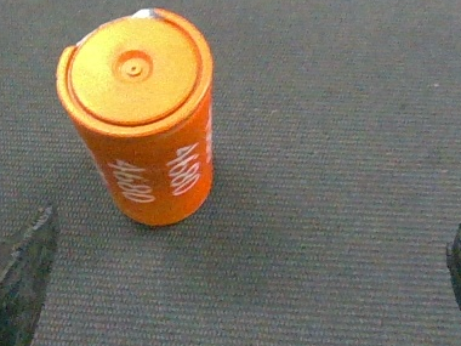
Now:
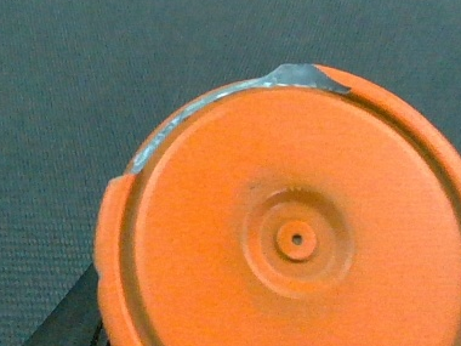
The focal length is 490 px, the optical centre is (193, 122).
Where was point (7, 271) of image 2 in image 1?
[37, 160]
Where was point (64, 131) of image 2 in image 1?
hidden
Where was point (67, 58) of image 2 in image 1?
[84, 8]
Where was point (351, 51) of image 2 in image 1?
[315, 7]
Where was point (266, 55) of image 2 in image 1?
[245, 8]
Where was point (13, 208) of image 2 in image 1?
[42, 116]
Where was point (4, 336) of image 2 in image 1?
[35, 204]
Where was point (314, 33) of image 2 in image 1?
out of view
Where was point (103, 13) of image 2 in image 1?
out of view
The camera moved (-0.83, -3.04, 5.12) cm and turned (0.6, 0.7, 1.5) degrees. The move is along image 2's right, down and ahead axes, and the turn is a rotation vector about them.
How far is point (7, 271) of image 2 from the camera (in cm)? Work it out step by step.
Same point in image 1: (37, 160)
Lens distortion: small
With the camera's turn undone = (37, 160) rotated by (-0.6, -0.7, -1.5) degrees = (31, 169)
Shift in y = 169 − 271 = -102 px
Pixels from centre = 169 − 122 = 47 px
Depth = (focal length × move down − pixels from centre × move ahead) / shift = (490 × (-3.04) − 47 × 5.12) / (-102) = (-1489.6 − 240.64) / (-102) = -1730.24 / (-102) = 17.0 cm
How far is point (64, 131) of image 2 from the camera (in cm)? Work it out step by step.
Same point in image 1: hidden, so can't triangulate
Estimated depth ≈ 19.7 cm
